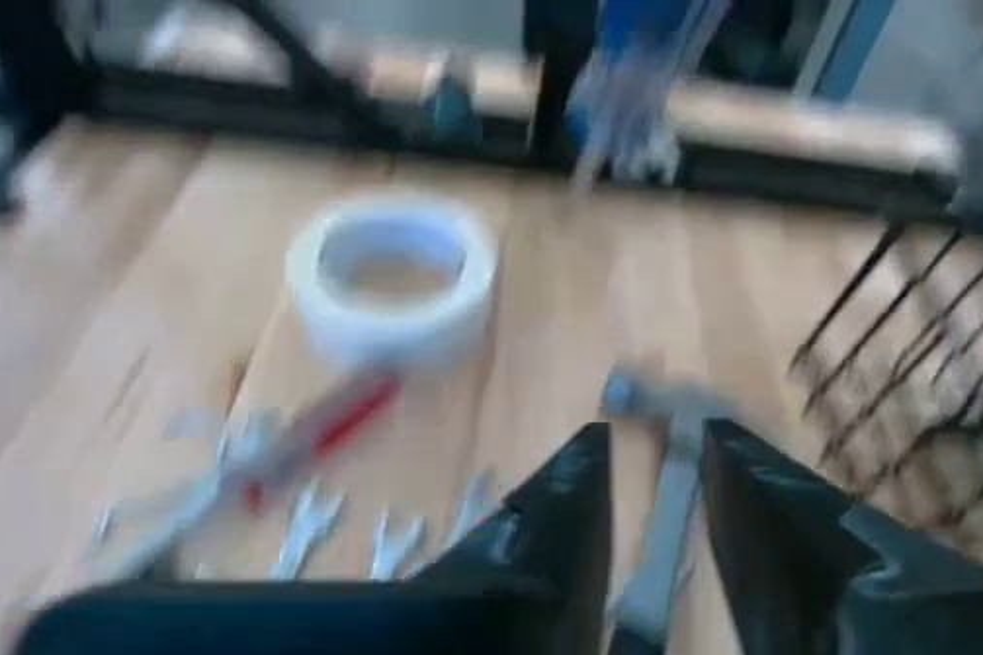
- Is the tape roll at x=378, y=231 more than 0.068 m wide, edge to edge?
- Yes
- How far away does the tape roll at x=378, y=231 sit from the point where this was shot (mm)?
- Estimated at 390 mm.
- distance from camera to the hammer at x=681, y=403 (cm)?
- Depth: 34.7 cm.
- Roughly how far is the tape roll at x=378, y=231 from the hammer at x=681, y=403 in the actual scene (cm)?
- It comes to 21.1 cm.
